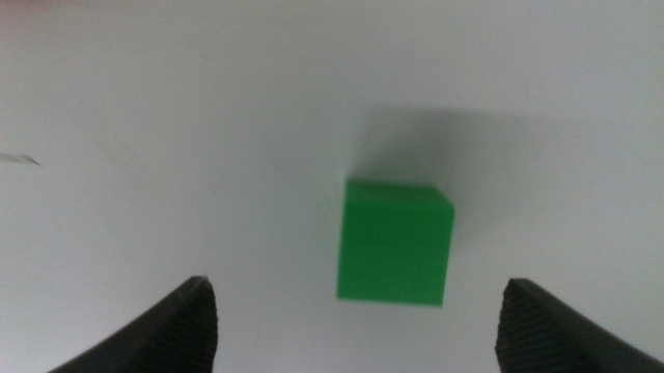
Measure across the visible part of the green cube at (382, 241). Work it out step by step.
Real size ≈ 4.6 cm
Endpoints: (340, 237), (449, 248)
Size in the image = sqrt((449 - 340)^2 + (248 - 237)^2) = 110 px
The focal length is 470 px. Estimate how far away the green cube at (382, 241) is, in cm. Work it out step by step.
Distance from the camera = focal length * real size / size in the image = 470 * 4.6 / 110 = 19.7 cm
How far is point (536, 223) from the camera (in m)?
0.249
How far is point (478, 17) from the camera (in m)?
0.229
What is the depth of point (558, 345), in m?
0.091
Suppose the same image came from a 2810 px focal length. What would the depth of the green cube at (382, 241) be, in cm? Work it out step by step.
Distance from the camera = focal length * real size / size in the image = 2810 * 4.6 / 110 = 117.5 cm
